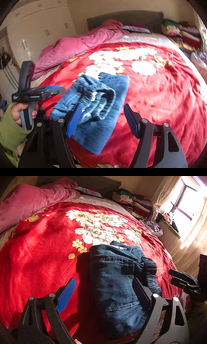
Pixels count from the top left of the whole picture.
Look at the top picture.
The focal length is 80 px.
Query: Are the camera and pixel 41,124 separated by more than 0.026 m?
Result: Yes.
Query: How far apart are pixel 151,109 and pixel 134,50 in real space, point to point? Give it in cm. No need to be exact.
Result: roughly 40 cm
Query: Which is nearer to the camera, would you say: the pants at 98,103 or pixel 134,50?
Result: Pretty sure it's the pants at 98,103.
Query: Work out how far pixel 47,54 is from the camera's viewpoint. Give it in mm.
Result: About 498 mm from the camera.
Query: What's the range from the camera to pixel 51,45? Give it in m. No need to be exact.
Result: Its depth is about 1.00 m.
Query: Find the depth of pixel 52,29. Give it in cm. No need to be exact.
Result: 159 cm, roughly.
